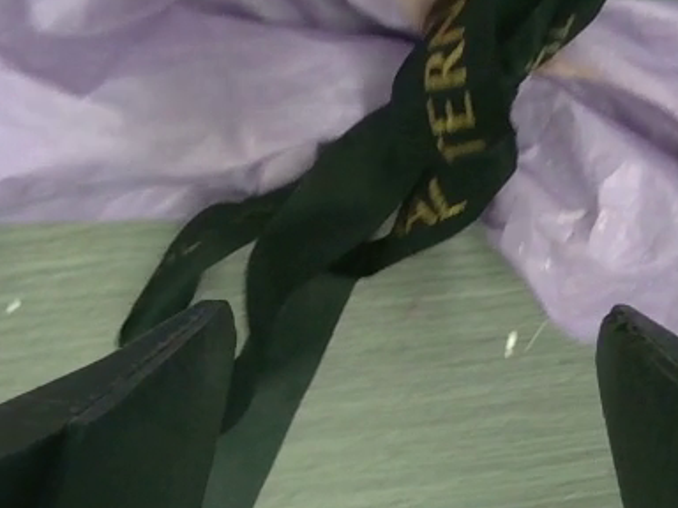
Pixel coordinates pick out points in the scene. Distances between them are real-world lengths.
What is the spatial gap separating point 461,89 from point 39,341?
17.2 centimetres

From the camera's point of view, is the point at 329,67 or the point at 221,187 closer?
the point at 329,67

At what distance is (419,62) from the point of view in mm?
154

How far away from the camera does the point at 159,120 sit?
175mm

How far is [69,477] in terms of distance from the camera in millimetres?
87

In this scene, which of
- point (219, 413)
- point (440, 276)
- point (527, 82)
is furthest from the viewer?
point (440, 276)

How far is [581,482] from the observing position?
25.8 cm

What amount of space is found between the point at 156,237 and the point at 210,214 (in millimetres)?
36

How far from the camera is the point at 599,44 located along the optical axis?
0.18 metres

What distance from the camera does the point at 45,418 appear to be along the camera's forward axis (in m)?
0.09

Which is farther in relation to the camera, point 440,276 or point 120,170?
point 440,276

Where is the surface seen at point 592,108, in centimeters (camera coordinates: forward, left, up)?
(17.5, -6.0, 3.5)

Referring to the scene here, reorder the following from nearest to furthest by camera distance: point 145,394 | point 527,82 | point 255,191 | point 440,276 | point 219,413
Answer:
1. point 145,394
2. point 219,413
3. point 527,82
4. point 255,191
5. point 440,276

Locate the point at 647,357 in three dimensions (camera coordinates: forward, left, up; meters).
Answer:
(0.113, -0.048, -0.016)

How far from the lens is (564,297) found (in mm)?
186

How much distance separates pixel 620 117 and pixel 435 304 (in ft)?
0.29

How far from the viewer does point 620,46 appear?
178 millimetres

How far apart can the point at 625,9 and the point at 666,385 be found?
0.363 feet

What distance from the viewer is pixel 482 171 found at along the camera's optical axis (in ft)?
0.53

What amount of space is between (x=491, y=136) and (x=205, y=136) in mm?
67

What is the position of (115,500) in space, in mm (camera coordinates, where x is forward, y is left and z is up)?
(99, 27, -30)

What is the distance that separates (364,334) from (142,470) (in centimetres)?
14.4

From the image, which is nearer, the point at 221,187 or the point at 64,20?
the point at 64,20
